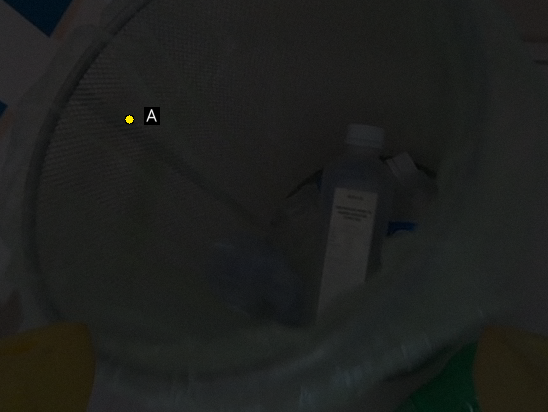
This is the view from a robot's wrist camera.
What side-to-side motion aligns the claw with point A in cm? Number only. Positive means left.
+11.0

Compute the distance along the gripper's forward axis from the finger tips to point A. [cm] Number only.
26.6

